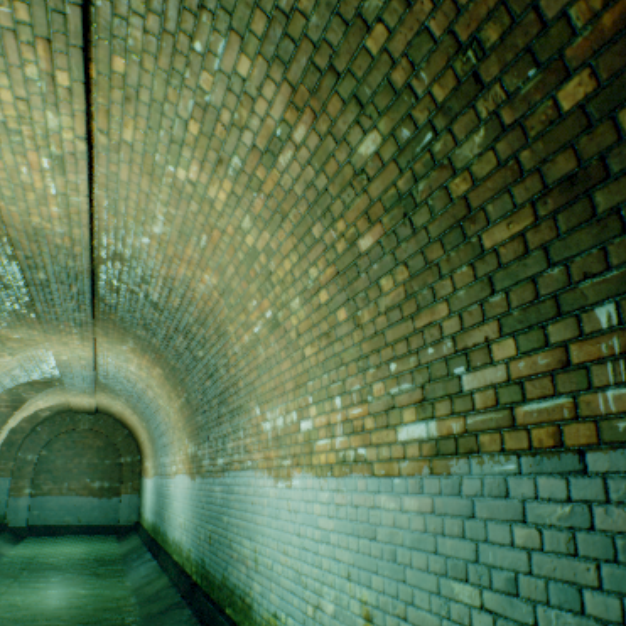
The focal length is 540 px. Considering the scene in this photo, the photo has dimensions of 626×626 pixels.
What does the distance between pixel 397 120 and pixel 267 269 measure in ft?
6.74

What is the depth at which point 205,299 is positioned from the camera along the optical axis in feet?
19.6

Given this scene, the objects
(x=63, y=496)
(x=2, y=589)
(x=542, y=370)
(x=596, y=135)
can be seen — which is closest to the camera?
(x=596, y=135)

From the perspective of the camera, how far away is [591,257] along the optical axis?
6.09 feet

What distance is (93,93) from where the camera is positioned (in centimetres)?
385

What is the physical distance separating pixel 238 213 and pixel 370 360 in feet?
5.60

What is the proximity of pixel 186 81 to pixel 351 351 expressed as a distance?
1.99 meters

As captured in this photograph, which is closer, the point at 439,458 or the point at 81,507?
the point at 439,458

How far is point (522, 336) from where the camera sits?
214 centimetres

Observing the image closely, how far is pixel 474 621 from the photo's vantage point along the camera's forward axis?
224cm

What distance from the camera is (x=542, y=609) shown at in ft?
6.28

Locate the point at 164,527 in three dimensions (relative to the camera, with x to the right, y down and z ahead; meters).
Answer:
(-3.56, 5.16, 12.54)

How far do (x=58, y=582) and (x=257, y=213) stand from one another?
11.4 m

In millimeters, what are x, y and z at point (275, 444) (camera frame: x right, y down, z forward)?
(-352, 1257, 5015)

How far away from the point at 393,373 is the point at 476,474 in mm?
842

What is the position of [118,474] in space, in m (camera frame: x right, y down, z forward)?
(-7.72, 6.50, 20.96)

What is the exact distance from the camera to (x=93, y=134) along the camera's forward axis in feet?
14.0

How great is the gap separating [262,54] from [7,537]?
19.3 m

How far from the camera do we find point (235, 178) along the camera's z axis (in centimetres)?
397

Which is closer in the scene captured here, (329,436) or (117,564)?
(329,436)

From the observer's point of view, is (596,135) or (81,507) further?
(81,507)

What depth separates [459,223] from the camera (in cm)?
245

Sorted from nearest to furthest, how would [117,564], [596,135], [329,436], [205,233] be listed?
[596,135] → [329,436] → [205,233] → [117,564]
